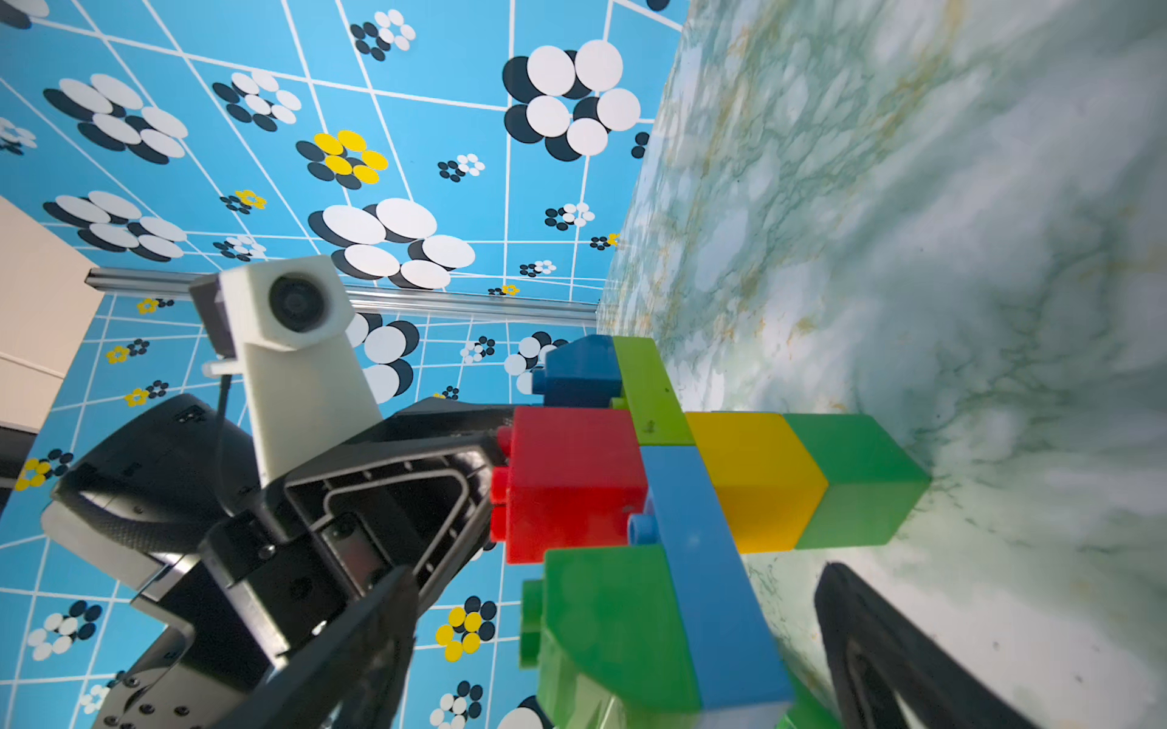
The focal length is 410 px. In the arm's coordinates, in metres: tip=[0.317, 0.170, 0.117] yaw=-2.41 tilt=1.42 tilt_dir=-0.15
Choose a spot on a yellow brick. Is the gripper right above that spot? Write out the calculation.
Yellow brick: pixel (750, 479)
Spot straight below the gripper: (608, 589)
Gap right in the image ≈ -0.006 m, after correcting for the viewing angle (in raw pixels, the point is right of the landing spot)
Gap up in the image ≈ 0.026 m
Image right, in the arm's axes = (cos(yaw), sin(yaw)) = (cos(-2.41), sin(-2.41)) = (-0.744, -0.668)
Image up, in the arm's axes = (-sin(yaw), cos(yaw)) = (0.668, -0.744)
Move = gap right * image right + gap up * image up = -0.006 * (-0.744, -0.668) + 0.026 * (0.668, -0.744) = (0.022, -0.015) m
Target = tip + move = (0.317, 0.170) + (0.022, -0.015) = (0.339, 0.155) m
Distance to move = sqrt(0.022^2 + (-0.015)^2) = 0.027 m
Lined up (within 0.02 m)? 0.027 >= 0.02, so no
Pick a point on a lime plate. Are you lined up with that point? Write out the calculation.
Lime plate: pixel (643, 384)
Spot straight below the gripper: (608, 589)
Gap right in the image ≈ -0.029 m, after correcting for the viewing angle (in raw pixels, the point is right of the landing spot)
Gap up in the image ≈ 0.059 m
Image right, in the arm's axes = (cos(yaw), sin(yaw)) = (cos(-2.41), sin(-2.41)) = (-0.744, -0.668)
Image up, in the arm's axes = (-sin(yaw), cos(yaw)) = (0.668, -0.744)
Move = gap right * image right + gap up * image up = -0.029 * (-0.744, -0.668) + 0.059 * (0.668, -0.744) = (0.061, -0.025) m
Target = tip + move = (0.317, 0.170) + (0.061, -0.025) = (0.378, 0.145) m
Distance to move = sqrt(0.061^2 + (-0.025)^2) = 0.066 m
Lined up (within 0.02 m)? 0.066 >= 0.02, so no
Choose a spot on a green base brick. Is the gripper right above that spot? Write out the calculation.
Green base brick: pixel (858, 479)
Spot straight below the gripper: (608, 589)
Gap right in the image ≈ -0.003 m
Gap up in the image ≈ 0.027 m
Image right, in the arm's axes = (cos(yaw), sin(yaw)) = (cos(-2.41), sin(-2.41)) = (-0.744, -0.668)
Image up, in the arm's axes = (-sin(yaw), cos(yaw)) = (0.668, -0.744)
Move = gap right * image right + gap up * image up = -0.003 * (-0.744, -0.668) + 0.027 * (0.668, -0.744) = (0.020, -0.018) m
Target = tip + move = (0.317, 0.170) + (0.020, -0.018) = (0.337, 0.152) m
Distance to move = sqrt(0.020^2 + (-0.018)^2) = 0.027 m
Lined up (within 0.02 m)? 0.027 >= 0.02, so no
